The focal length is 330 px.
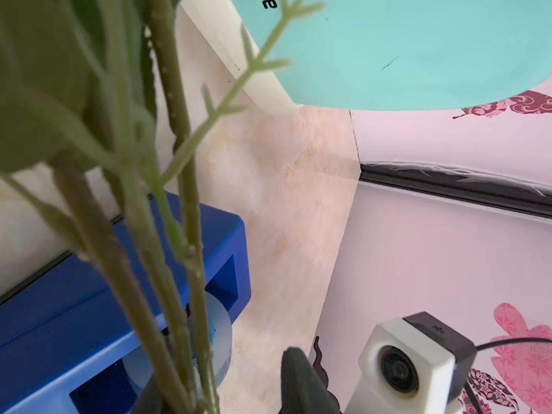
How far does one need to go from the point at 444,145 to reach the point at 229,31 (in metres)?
0.629

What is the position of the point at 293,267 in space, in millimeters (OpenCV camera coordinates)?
(20, 79, 478)

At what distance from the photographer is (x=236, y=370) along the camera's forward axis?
0.375 m

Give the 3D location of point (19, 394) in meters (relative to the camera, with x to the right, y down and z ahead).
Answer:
(-0.085, 0.058, 0.100)

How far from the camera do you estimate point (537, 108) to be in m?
0.551

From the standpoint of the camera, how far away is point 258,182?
327 mm

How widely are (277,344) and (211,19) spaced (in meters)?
0.424

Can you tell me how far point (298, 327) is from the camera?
0.561 meters

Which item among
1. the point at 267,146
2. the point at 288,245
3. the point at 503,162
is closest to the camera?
the point at 267,146

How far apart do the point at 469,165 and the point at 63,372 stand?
0.795m

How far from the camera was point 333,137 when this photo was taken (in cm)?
51.9

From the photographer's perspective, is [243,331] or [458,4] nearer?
[458,4]

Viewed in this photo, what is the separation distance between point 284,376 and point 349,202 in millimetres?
646

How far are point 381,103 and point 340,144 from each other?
13.69 inches

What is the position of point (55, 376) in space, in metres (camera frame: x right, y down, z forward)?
(-0.076, 0.055, 0.106)

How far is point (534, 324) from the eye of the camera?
26.17 inches

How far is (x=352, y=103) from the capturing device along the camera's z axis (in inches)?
9.02

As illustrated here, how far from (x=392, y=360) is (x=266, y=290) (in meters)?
0.241

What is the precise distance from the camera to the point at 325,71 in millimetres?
203

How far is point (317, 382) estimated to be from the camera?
82 millimetres

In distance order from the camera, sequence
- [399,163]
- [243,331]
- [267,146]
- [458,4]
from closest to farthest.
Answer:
[458,4], [267,146], [243,331], [399,163]

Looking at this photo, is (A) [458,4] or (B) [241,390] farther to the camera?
(B) [241,390]

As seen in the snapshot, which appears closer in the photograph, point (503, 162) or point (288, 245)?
point (288, 245)
